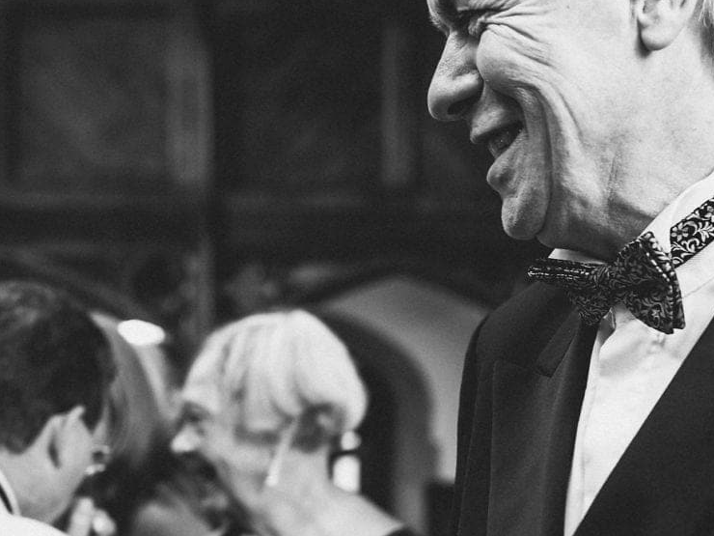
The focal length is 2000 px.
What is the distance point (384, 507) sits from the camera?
17551 mm

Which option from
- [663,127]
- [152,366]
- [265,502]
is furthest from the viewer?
[152,366]

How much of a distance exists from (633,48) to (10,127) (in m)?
11.7

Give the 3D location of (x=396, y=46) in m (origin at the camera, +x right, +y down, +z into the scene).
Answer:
(0.26, -1.51, 13.73)

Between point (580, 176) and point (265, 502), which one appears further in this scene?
point (265, 502)

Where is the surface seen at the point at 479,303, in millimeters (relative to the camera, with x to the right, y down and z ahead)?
(933, 273, 15530)

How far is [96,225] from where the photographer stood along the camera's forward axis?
43.7ft

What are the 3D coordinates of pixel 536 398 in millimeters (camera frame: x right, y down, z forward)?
(185, 135, 2100)

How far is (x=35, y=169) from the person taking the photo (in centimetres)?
1336

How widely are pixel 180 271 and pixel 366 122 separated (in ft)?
5.44

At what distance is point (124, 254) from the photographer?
13294 mm

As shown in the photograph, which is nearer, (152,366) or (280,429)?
(280,429)

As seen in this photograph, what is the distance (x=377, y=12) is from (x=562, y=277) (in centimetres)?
1187

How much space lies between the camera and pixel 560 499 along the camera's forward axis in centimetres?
197

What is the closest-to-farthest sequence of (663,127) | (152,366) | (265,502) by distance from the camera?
(663,127)
(265,502)
(152,366)

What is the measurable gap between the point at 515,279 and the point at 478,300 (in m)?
0.78

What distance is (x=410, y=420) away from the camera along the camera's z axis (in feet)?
57.5

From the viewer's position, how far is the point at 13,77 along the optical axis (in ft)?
43.7

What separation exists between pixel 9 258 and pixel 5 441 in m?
10.2

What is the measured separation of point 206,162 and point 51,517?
10.1 m

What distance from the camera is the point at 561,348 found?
2.12 m

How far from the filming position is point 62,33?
13.5 meters
